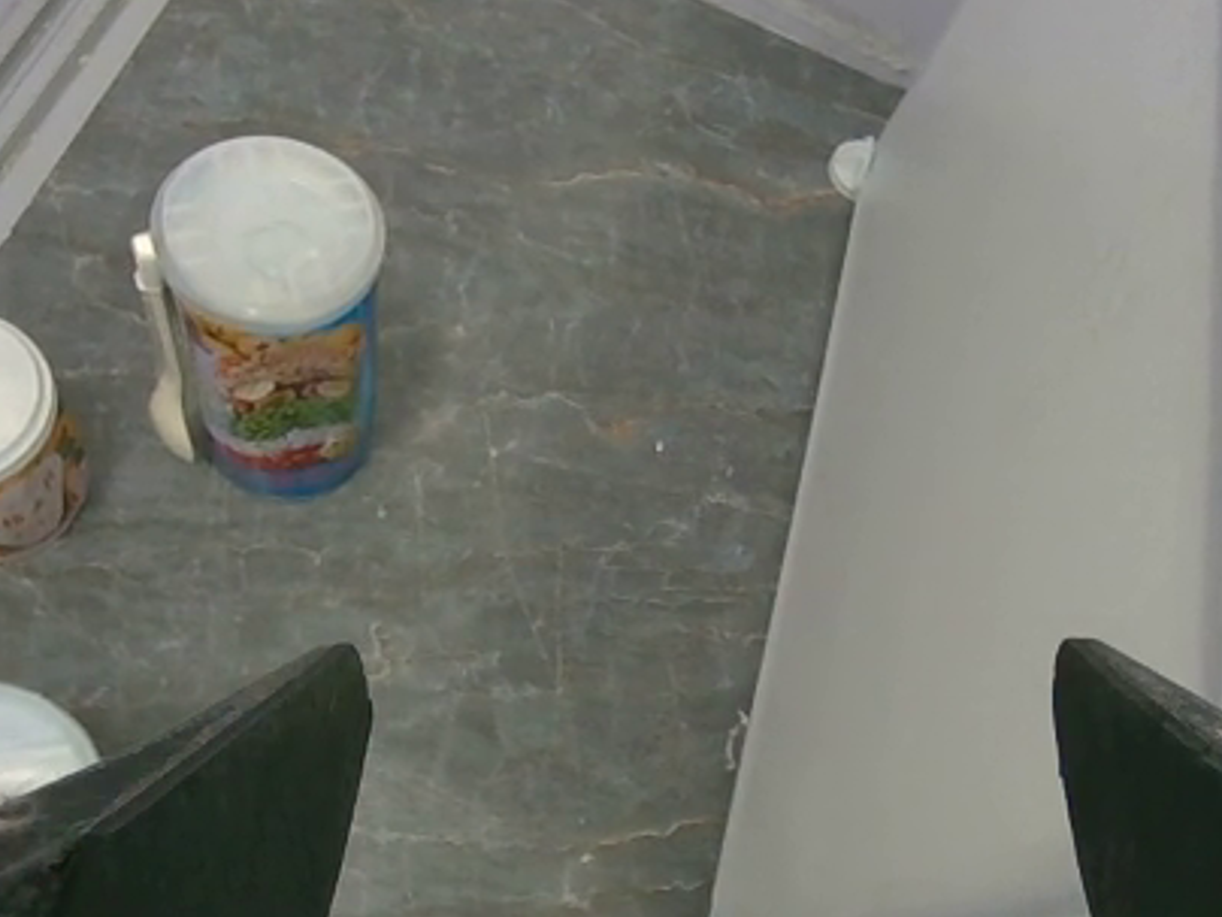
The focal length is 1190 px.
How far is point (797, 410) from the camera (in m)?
0.55
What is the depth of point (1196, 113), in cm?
26.3
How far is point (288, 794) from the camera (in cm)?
12.5
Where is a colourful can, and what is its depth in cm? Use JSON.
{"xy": [264, 228], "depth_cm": 35.2}
